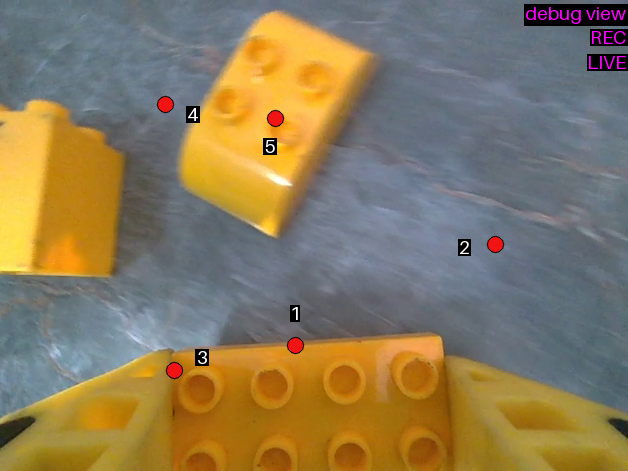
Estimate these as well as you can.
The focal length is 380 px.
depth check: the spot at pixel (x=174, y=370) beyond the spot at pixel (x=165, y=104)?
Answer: No
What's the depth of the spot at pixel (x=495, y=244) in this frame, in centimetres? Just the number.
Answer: 11.2
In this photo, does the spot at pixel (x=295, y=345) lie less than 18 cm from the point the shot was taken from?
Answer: Yes
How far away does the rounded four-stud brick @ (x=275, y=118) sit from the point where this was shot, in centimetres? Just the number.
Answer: 9.8
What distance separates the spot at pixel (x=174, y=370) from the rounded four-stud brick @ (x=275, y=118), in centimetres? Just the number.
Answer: 6.5
